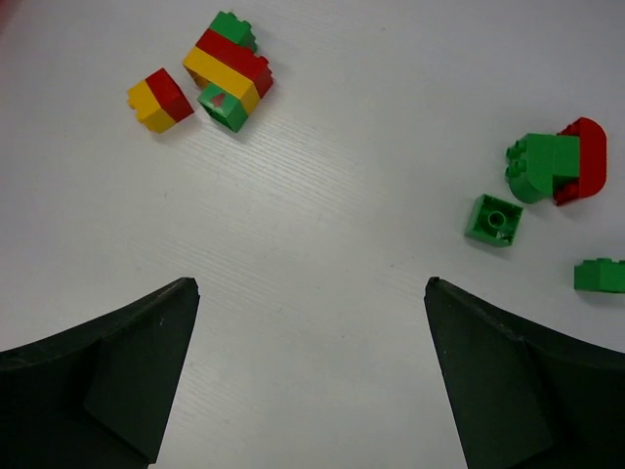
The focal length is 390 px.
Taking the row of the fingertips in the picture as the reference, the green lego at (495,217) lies above it.
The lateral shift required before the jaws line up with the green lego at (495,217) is 143 millimetres to the right.
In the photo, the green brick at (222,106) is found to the left of the gripper.
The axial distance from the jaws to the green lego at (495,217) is 122 millimetres.
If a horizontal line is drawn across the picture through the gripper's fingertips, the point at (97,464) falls below it.
